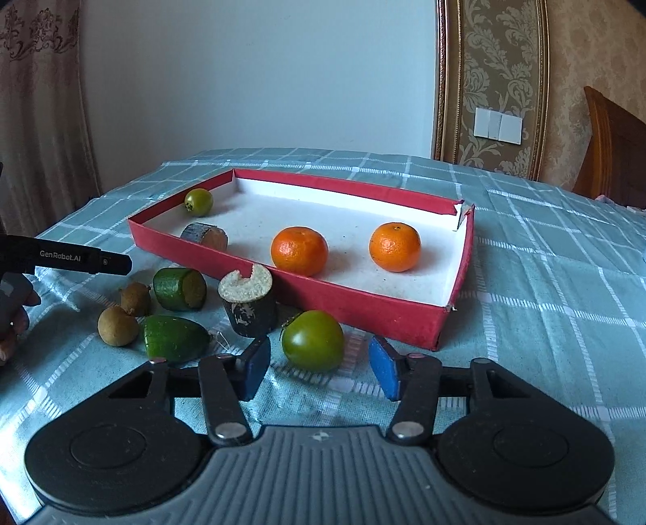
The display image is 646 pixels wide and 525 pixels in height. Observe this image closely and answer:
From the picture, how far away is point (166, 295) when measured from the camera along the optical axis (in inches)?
7.67

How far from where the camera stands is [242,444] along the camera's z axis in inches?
2.09

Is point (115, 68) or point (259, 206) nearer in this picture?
point (259, 206)

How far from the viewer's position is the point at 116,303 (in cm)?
21.5

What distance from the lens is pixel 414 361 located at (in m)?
0.090

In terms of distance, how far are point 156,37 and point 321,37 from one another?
0.565 metres

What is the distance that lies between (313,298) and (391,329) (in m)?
0.053

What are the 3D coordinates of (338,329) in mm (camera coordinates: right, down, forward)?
(10, 33, 161)

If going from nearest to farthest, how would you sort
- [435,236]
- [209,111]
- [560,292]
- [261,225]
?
[560,292] → [435,236] → [261,225] → [209,111]

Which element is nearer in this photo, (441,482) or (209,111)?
(441,482)

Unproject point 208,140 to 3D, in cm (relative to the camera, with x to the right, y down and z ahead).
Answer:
(-36.9, -42.5, 88.6)

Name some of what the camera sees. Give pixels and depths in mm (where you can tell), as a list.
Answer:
- wooden headboard (614, 150)
- small green tomato (199, 200): 332 mm
- dark stub (249, 307): 176 mm
- red box (363, 311): 181 mm
- larger green tomato (313, 341): 153 mm

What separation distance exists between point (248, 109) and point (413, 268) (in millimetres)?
820

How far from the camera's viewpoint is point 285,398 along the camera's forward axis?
15.0 cm

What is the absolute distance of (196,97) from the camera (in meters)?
0.807

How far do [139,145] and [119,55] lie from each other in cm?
38.2

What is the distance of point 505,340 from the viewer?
0.177 meters

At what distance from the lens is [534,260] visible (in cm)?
26.2
